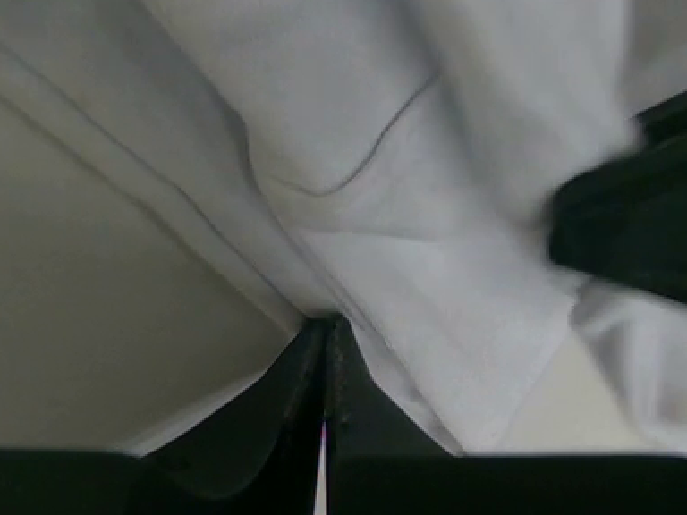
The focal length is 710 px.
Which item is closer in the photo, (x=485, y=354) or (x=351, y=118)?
(x=351, y=118)

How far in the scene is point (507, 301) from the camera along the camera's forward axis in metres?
0.182

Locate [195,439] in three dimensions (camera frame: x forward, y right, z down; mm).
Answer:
(86, -18, 22)

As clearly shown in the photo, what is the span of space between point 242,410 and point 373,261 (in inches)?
2.29

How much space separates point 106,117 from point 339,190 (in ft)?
0.147

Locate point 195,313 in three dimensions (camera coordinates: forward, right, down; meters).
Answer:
(0.130, -0.027, 0.010)

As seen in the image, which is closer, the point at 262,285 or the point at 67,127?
the point at 67,127

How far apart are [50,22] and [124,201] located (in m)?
0.029

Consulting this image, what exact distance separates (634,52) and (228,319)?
0.367 feet

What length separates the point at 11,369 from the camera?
111 mm

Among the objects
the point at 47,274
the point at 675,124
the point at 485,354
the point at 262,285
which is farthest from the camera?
the point at 485,354

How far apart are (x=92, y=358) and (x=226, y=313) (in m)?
0.026

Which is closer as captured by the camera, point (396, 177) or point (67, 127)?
point (67, 127)

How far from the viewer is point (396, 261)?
152 millimetres

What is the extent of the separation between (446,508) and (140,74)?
0.090 m

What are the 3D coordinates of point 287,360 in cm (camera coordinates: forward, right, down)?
(11.9, -0.9, 1.7)

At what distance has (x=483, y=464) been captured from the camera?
3.4 cm

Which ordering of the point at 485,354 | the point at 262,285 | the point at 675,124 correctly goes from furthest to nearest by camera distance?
the point at 485,354, the point at 262,285, the point at 675,124

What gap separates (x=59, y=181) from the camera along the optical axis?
10.4 centimetres

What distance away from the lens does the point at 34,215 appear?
4.08 inches

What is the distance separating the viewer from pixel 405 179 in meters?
0.141

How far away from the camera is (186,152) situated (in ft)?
0.379

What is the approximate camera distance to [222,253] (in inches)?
5.04
